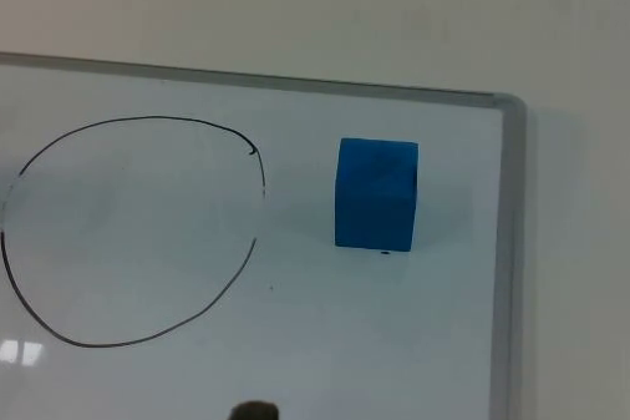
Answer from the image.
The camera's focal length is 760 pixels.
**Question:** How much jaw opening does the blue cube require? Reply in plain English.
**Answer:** Looks like 47 millimeters.

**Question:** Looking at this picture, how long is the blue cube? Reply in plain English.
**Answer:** 68 millimeters end to end.

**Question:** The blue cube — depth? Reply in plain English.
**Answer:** Maybe 444 millimeters.

